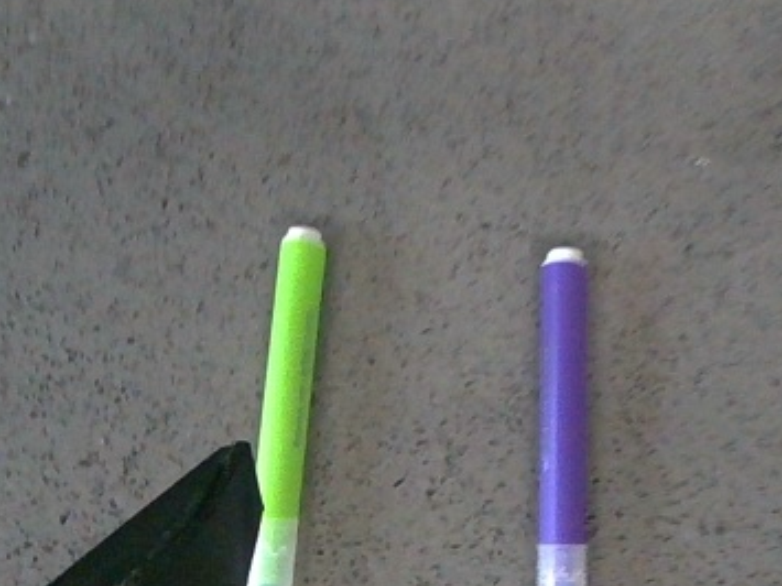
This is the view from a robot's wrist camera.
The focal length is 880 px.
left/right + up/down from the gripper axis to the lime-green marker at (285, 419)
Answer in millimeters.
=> 84 millimeters left / 111 millimeters down.
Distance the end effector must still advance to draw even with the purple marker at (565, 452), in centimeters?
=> About 14.3 centimeters.
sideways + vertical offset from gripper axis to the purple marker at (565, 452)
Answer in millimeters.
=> 7 millimeters right / 120 millimeters down.
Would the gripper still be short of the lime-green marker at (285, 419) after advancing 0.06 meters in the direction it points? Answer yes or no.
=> Yes.
